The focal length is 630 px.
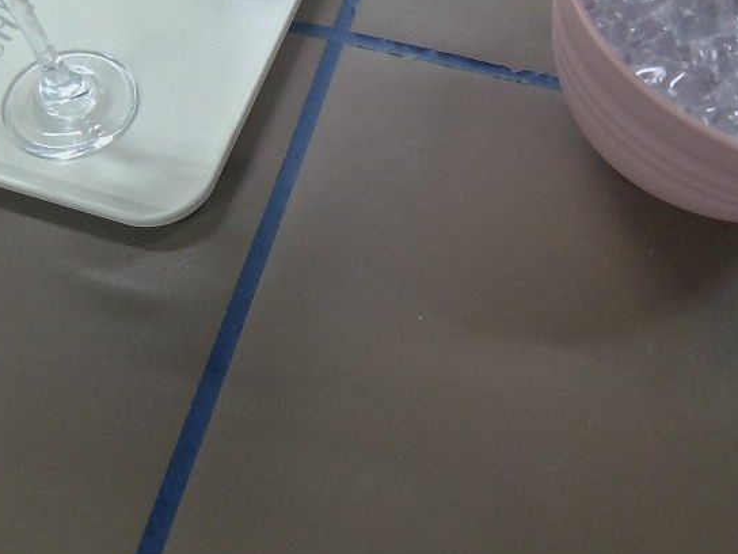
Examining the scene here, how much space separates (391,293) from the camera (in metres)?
0.299

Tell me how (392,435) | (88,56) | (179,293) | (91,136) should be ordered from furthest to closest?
(88,56), (91,136), (179,293), (392,435)

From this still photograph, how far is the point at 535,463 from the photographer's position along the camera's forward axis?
0.892ft

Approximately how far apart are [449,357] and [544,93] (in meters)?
0.163

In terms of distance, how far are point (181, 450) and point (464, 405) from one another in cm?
12.4

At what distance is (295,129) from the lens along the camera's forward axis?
333 mm

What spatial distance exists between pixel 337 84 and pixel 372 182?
65mm

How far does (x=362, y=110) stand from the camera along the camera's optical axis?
340 millimetres

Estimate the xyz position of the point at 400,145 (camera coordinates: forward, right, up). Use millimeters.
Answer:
(332, 17, 69)

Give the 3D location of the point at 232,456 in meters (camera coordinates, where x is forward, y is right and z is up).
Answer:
(0.267, -0.058, -0.076)

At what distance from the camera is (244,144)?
12.92 inches

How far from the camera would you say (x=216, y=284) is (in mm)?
297

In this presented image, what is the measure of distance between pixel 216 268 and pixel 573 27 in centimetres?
18.6

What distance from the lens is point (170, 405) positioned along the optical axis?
27.4 cm

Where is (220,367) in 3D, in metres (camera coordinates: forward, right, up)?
(0.281, -0.067, -0.040)

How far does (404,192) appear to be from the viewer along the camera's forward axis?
1.054ft

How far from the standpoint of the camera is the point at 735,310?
304 millimetres

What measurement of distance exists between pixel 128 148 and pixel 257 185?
0.070 metres

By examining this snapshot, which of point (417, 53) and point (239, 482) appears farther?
point (417, 53)

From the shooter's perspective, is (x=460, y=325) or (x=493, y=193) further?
(x=493, y=193)

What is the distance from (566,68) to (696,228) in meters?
0.119

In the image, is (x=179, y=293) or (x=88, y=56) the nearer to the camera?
(x=179, y=293)

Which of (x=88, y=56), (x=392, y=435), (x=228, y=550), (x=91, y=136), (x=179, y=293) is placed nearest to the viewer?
(x=228, y=550)
